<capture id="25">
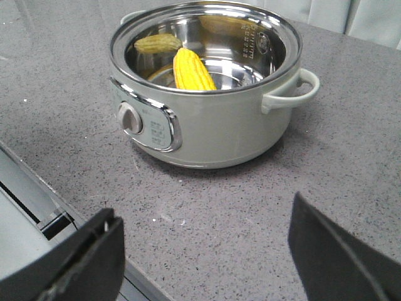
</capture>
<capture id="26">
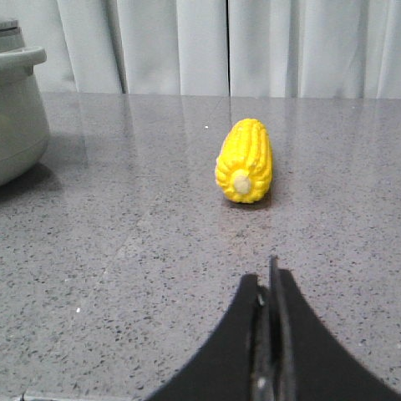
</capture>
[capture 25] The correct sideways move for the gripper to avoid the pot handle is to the left.
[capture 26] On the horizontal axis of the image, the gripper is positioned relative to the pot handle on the right.
